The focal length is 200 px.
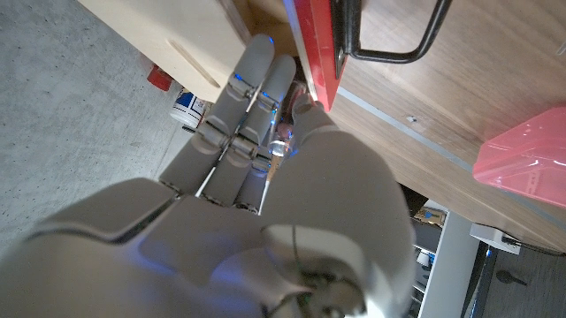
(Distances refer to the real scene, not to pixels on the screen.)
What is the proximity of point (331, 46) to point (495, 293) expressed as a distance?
2.387 metres

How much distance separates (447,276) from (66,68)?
246.9cm

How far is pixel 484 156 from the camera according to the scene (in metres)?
0.268

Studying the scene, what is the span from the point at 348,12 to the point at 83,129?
30.57 inches

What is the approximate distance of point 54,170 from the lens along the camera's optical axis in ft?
1.774

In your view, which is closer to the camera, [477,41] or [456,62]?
[477,41]

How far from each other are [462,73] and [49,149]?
0.839 meters

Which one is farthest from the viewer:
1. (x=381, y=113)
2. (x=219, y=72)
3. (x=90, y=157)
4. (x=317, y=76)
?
(x=90, y=157)

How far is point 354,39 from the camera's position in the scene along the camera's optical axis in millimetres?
150

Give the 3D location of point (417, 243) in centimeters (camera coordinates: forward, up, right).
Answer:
(185.6, -69.8, 131.5)

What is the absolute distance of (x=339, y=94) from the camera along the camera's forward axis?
329mm

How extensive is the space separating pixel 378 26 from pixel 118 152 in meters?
0.983

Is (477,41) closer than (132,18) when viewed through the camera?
No

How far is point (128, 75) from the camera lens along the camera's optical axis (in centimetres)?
68.2

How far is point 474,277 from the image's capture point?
1.657 meters

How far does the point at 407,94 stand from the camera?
0.265m

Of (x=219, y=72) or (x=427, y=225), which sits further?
(x=427, y=225)

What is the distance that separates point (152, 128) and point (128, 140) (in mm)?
195

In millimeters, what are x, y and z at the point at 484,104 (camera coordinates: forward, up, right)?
(228, 64, 239)

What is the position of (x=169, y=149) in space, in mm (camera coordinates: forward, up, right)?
(1443, 96, -809)

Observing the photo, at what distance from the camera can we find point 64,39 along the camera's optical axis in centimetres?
43.5

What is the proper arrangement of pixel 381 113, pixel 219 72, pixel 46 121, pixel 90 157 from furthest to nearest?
pixel 90 157
pixel 46 121
pixel 381 113
pixel 219 72

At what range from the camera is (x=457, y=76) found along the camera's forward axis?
0.683 ft
